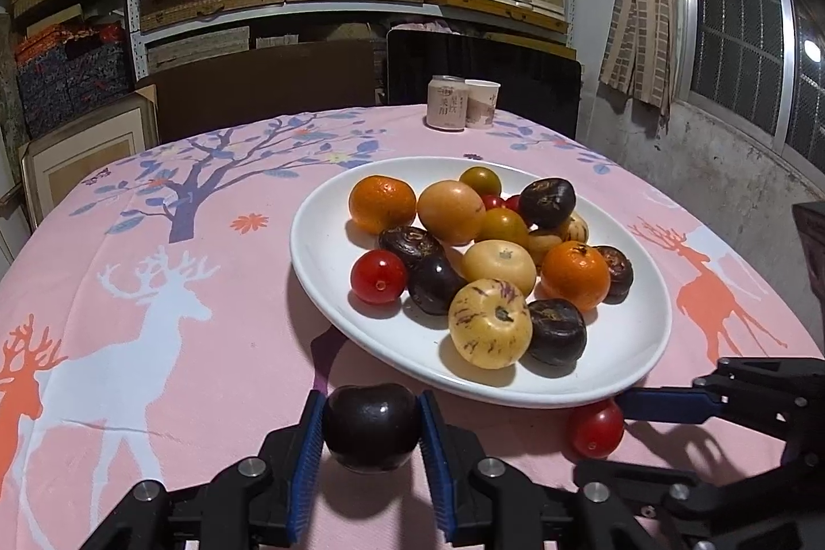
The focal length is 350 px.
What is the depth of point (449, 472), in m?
0.080
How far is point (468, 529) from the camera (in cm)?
6.5
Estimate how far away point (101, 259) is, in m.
0.245
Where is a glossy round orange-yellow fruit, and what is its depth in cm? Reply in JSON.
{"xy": [382, 201], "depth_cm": 22.0}
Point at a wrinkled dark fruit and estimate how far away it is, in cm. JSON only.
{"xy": [370, 427], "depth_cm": 10.8}
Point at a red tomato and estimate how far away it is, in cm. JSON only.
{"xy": [380, 274], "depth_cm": 18.0}
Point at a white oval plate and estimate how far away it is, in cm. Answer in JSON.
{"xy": [628, 336], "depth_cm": 17.6}
